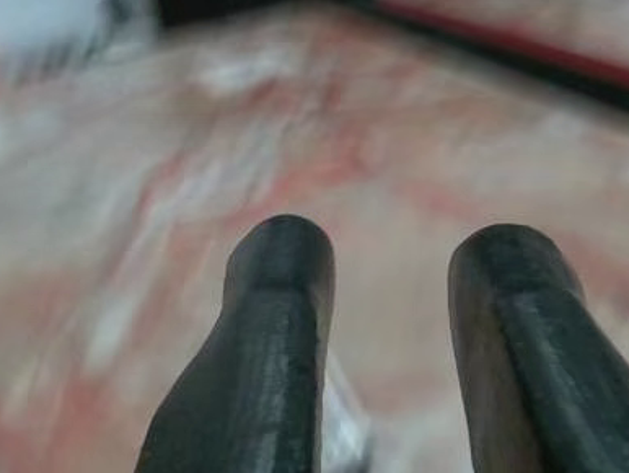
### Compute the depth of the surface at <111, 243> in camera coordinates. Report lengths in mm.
Approx. 415 millimeters

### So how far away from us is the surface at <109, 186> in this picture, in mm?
Approx. 486 millimeters

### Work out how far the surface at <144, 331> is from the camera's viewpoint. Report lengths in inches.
Approx. 13.1 inches

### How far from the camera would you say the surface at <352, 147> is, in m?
Approx. 0.477 meters

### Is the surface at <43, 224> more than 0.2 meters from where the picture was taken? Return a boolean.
True

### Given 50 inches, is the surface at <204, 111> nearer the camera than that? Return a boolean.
True

